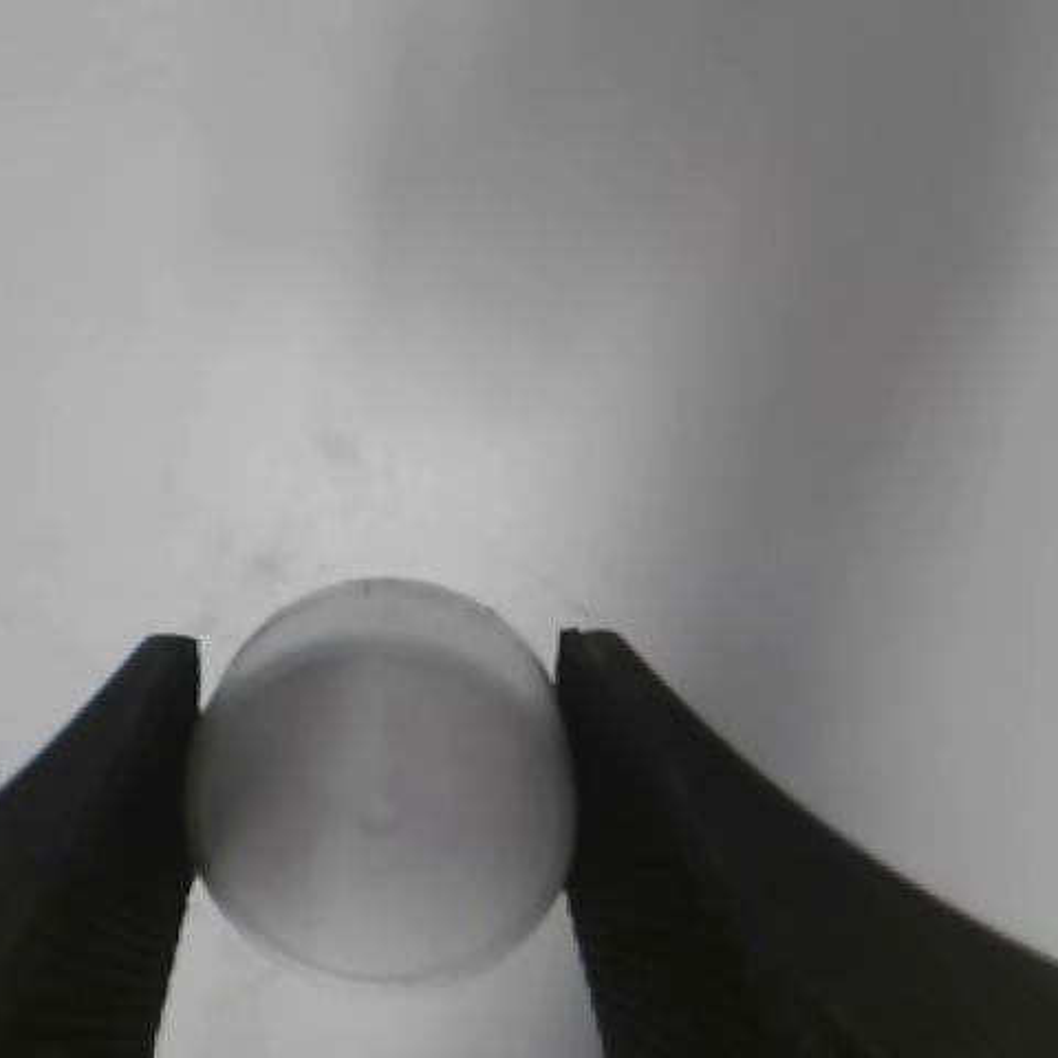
(1) How far away from the viewer does the round cap sit? (Unit: centimetres)
Solution: 10.6 centimeters
(2) Teleop here, how wide is the round cap so I can set the jaws? (Unit: centimetres)
Solution: 3.8 centimeters
